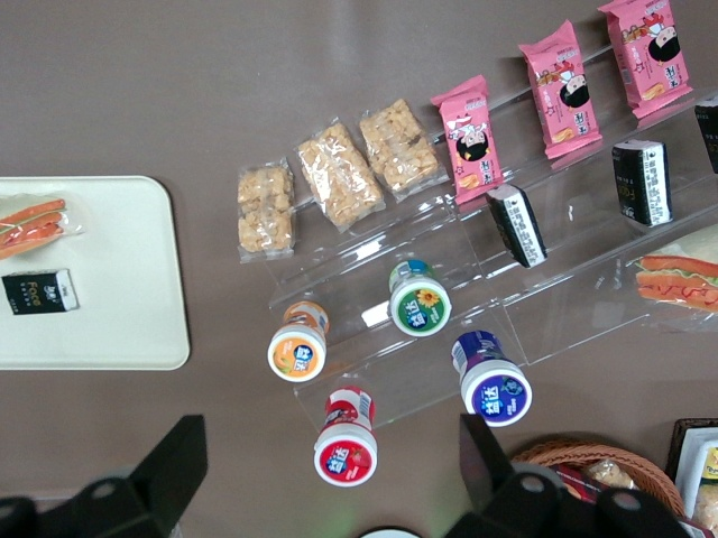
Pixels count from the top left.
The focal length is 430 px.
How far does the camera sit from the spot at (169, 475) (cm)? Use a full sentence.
Seen from the camera, the spot at (169, 475) lies at a depth of 11.2 cm.
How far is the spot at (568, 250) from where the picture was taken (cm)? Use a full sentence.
The range from the camera to the spot at (568, 250) is 53.5 cm.
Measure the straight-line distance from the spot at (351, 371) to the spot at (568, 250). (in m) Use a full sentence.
distance from the spot at (351, 371) to the spot at (568, 250) is roughly 0.311 m
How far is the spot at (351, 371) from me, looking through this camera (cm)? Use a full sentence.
The spot at (351, 371) appears at a camera distance of 43.7 cm.
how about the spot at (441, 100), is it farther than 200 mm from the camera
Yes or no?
Yes.
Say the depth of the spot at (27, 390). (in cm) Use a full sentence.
Along the camera's viewing axis, the spot at (27, 390) is 62.2 cm out.
